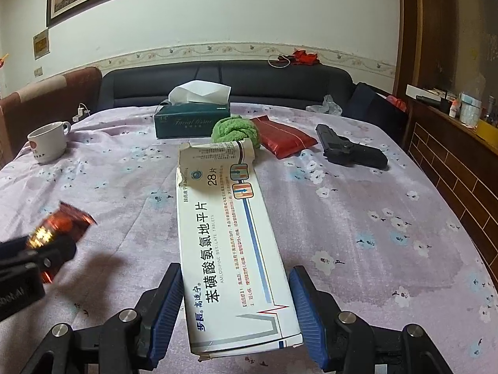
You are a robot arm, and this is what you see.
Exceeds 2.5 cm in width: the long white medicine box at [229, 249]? Yes
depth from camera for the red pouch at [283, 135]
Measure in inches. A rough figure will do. ~16 in
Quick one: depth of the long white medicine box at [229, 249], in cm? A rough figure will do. ~12 cm
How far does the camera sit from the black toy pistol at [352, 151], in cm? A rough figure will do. ~36 cm
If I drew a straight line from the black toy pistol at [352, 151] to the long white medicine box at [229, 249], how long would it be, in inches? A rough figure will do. ~13 in
